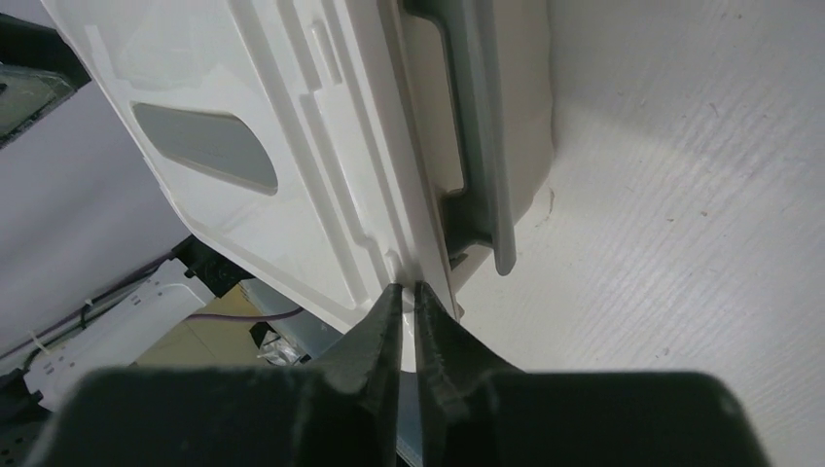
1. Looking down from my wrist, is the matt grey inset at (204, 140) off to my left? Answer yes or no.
yes
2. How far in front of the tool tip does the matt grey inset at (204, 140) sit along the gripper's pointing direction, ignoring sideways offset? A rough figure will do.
about 9 centimetres
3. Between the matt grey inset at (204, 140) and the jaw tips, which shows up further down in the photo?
the jaw tips
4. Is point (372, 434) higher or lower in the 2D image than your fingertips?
lower
